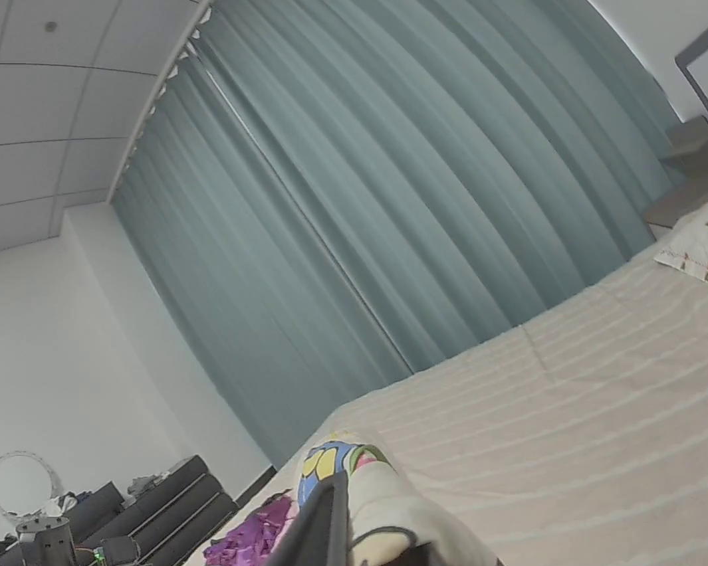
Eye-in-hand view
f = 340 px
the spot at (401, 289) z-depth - 1.70 m
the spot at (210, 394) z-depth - 2.63 m
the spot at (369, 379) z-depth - 1.91 m
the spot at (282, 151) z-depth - 1.80 m
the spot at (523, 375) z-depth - 0.81 m
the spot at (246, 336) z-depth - 2.33 m
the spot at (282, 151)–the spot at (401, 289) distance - 0.98 m
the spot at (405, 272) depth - 1.66 m
